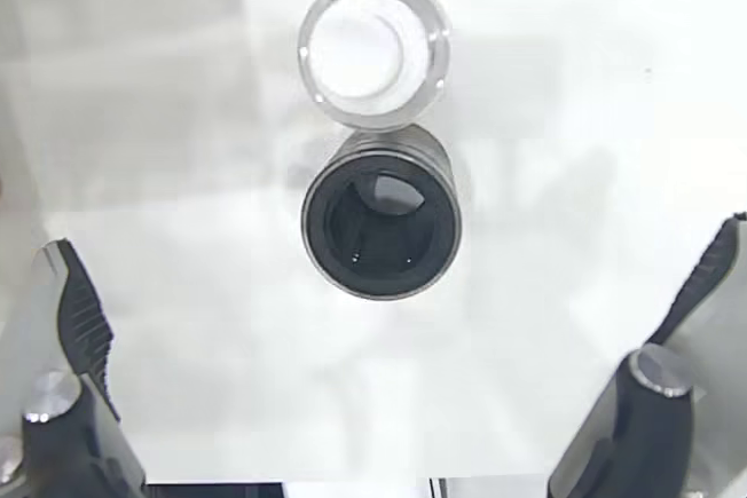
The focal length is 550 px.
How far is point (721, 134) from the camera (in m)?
0.219
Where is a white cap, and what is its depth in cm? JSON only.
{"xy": [369, 55], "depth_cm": 11.0}
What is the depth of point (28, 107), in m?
0.249
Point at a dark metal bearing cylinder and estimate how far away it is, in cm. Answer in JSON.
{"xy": [379, 215], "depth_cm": 24.4}
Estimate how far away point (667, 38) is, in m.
0.211
